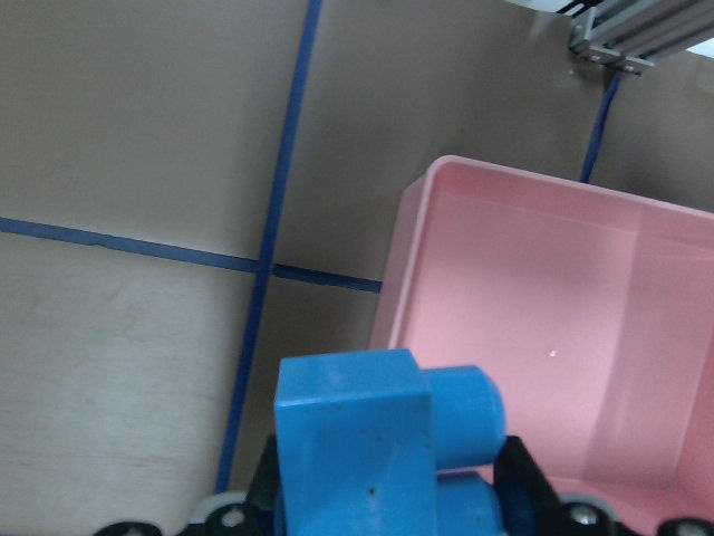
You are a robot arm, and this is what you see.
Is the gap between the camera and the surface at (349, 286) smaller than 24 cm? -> no
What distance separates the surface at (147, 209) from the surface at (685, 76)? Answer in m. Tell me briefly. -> The surface at (685, 76) lies at a distance from the surface at (147, 209) of about 0.448 m.
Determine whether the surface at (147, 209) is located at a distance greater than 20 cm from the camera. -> yes
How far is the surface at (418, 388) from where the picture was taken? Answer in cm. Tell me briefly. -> Relative to the camera, the surface at (418, 388) sits at a depth of 12.2 cm.
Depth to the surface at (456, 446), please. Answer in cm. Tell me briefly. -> Along the camera's viewing axis, the surface at (456, 446) is 13.2 cm out.
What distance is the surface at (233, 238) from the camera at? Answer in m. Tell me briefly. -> Seen from the camera, the surface at (233, 238) lies at a depth of 0.395 m.
